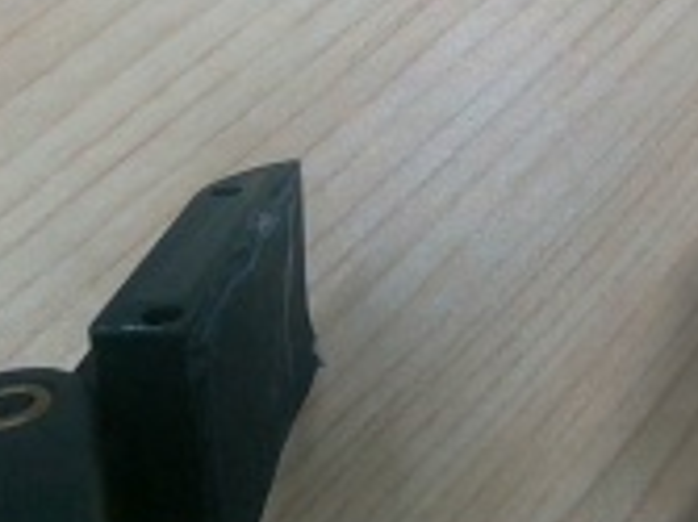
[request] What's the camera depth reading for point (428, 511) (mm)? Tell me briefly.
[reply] About 100 mm from the camera.
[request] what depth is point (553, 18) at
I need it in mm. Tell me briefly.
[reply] Approximately 127 mm.
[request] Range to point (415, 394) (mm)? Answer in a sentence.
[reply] The camera is 105 mm from point (415, 394).
